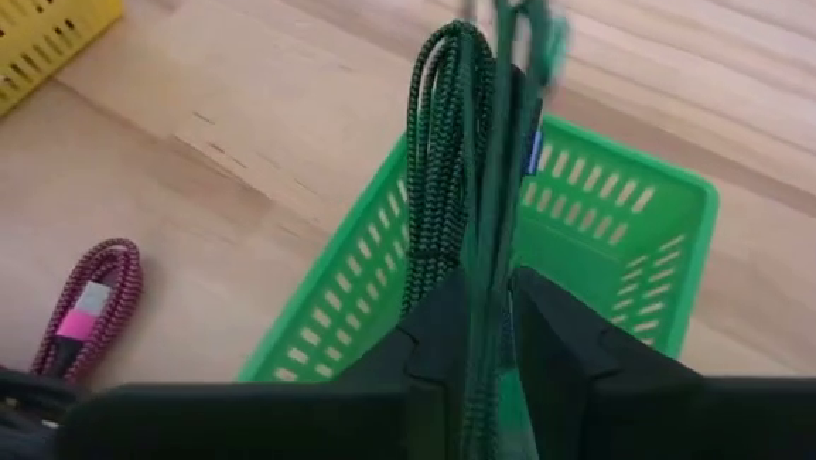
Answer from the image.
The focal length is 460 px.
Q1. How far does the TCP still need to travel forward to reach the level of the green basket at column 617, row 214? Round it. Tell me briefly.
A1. 8 cm from the fingertips.

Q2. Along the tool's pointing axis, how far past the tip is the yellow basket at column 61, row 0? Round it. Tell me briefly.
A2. About 16 cm along the axis.

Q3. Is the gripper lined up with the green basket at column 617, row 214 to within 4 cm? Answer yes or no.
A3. no

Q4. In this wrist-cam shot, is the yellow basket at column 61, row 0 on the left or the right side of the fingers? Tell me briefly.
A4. It's left for the yellow basket at column 61, row 0.

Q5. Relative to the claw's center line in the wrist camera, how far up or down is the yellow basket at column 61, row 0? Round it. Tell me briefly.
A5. Moving 7 cm up aligns it.

